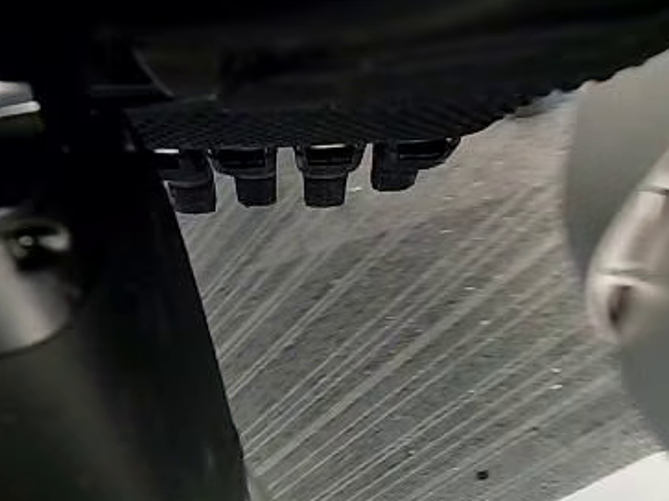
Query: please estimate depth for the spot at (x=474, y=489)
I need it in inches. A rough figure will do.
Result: 28
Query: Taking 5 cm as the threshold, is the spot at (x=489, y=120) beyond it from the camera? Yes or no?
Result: Yes.
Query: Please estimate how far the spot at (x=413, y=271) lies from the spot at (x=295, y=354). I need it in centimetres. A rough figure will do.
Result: 19
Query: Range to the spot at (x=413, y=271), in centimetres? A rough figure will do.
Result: 65
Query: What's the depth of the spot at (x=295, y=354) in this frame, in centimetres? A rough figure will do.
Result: 72
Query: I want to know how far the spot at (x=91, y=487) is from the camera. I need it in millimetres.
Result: 42
